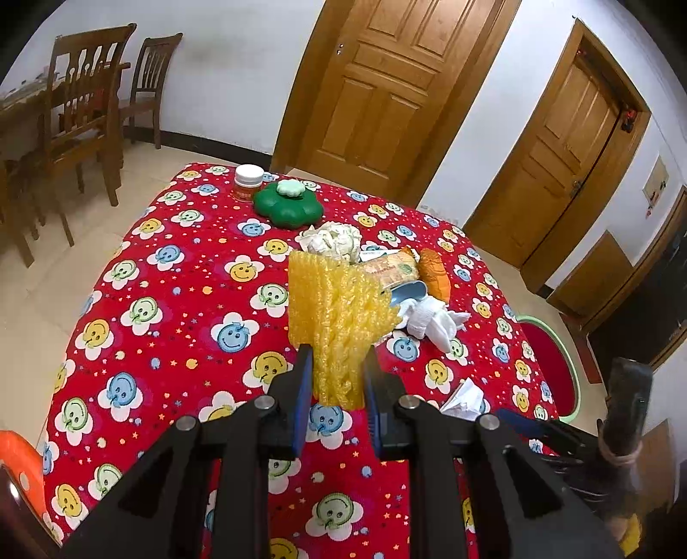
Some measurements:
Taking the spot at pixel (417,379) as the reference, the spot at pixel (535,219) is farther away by 1.448 m.
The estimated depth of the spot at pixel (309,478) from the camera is 0.145 m.
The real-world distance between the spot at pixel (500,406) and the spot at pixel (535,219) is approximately 2.118 m.
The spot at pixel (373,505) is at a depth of 0.139 m.
